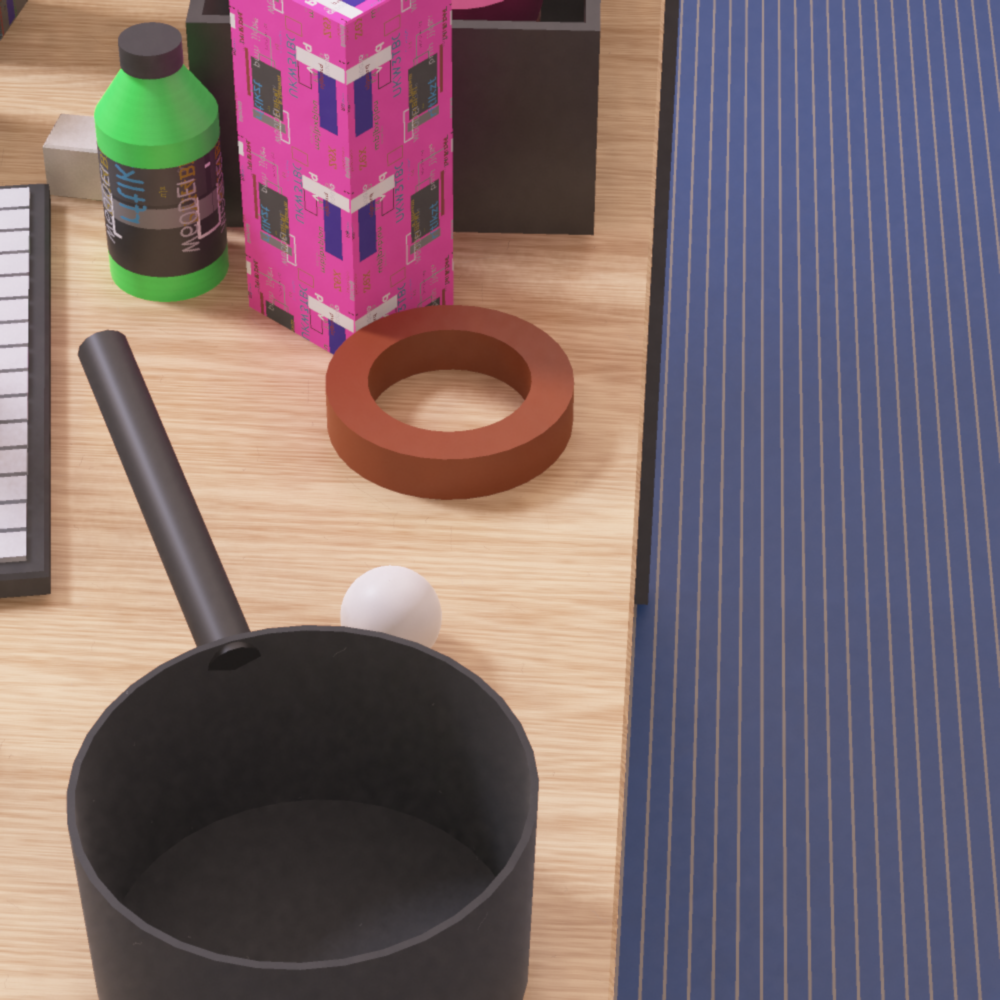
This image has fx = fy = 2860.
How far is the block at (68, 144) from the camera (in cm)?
148.2
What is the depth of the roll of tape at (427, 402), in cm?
130.8
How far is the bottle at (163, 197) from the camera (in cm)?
142.0
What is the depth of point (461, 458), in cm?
128.1
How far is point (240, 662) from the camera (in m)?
1.094
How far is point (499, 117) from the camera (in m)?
1.408
